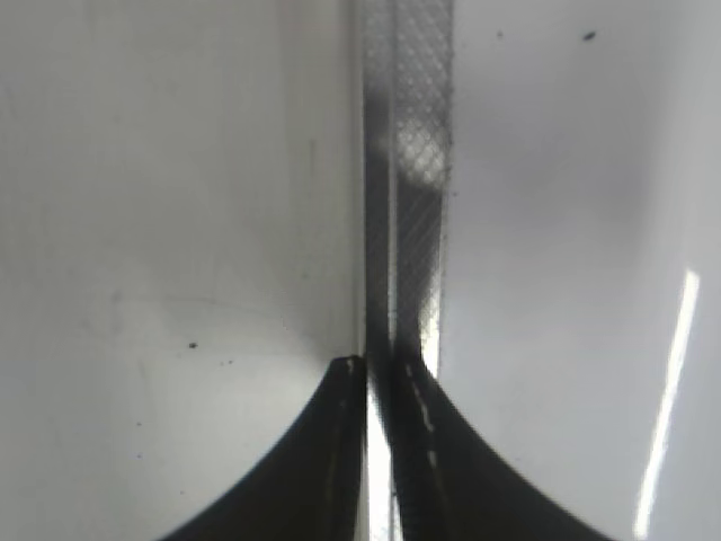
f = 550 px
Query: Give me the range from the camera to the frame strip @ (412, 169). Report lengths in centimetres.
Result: 11.3 centimetres
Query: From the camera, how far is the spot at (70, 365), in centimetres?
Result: 12.6 centimetres
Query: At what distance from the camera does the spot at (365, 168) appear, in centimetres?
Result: 11.4 centimetres
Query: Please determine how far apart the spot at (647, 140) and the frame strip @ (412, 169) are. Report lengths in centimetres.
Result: 5.3 centimetres
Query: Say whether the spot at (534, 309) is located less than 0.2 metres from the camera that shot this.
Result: Yes
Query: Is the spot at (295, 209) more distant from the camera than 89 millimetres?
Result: Yes
